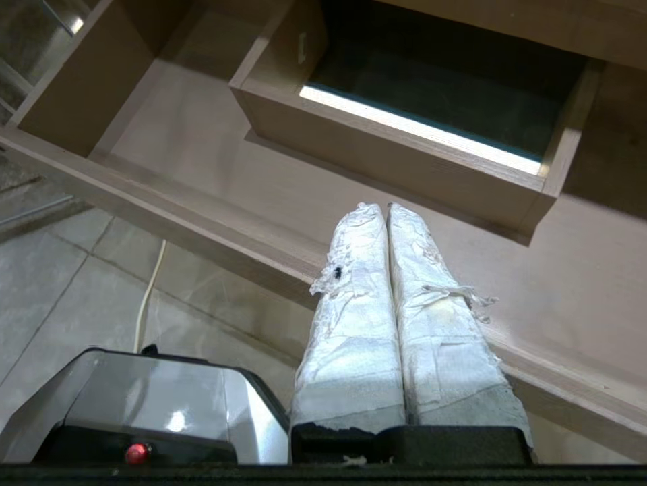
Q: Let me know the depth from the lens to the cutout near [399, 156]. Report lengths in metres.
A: I'd estimate 0.516 metres.
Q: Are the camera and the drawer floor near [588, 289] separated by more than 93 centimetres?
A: no
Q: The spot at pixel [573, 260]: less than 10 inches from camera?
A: no
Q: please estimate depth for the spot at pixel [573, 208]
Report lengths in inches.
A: Depth: 21.8 inches.
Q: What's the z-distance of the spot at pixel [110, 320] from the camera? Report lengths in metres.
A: It's roughly 0.881 metres from the lens.
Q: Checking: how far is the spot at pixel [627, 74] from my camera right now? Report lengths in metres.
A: I'd estimate 0.517 metres.
